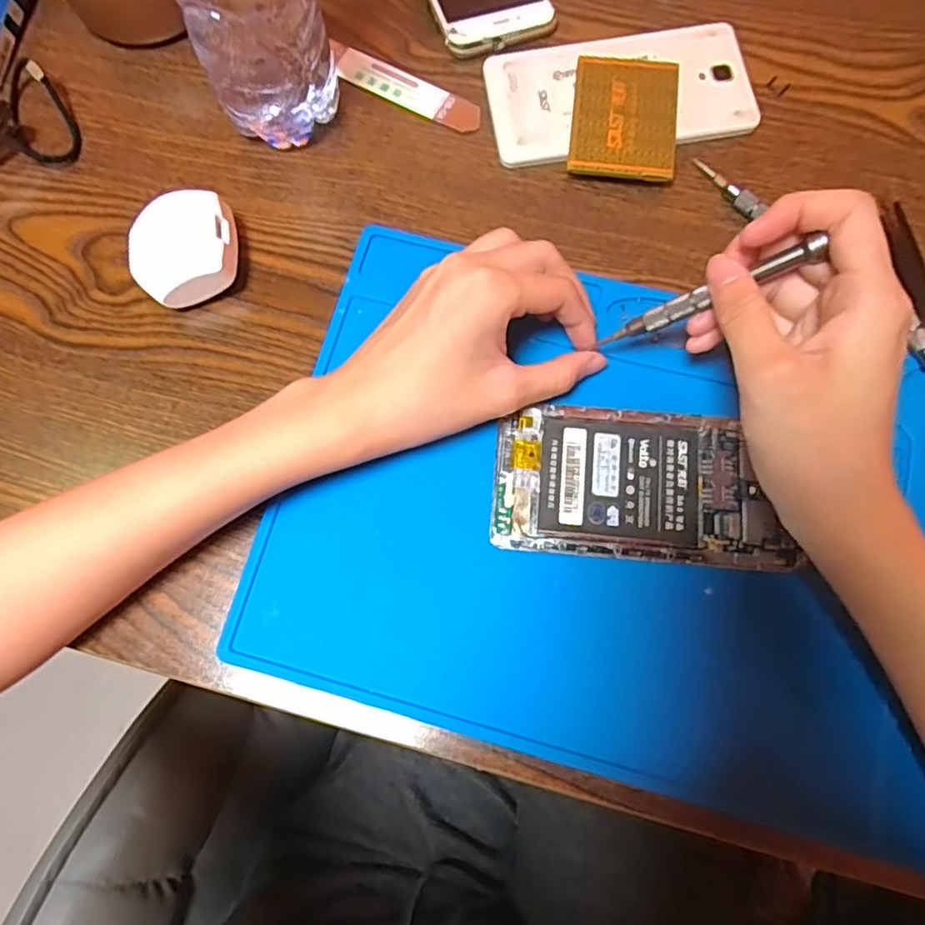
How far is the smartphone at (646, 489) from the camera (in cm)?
28.7
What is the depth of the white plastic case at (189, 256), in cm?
31.5
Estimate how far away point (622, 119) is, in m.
0.33
